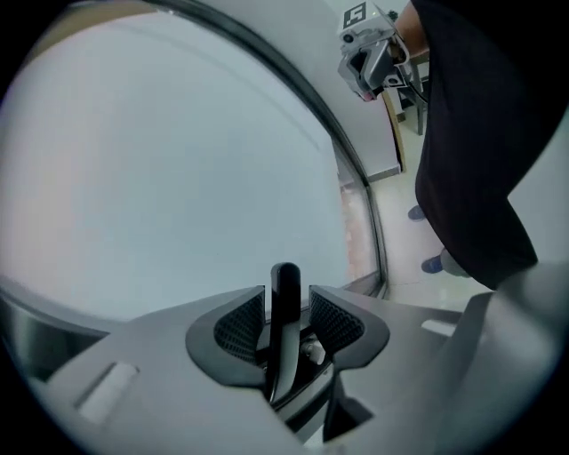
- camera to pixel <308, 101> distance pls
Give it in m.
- It's about 0.447m away.
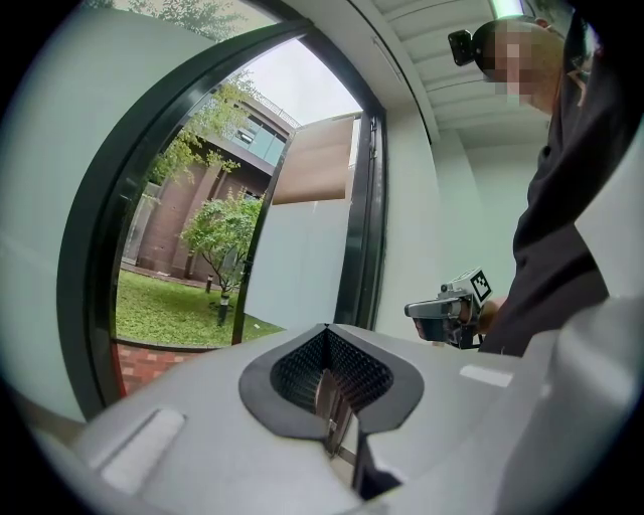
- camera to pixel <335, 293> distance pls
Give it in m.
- It's about 0.739m away.
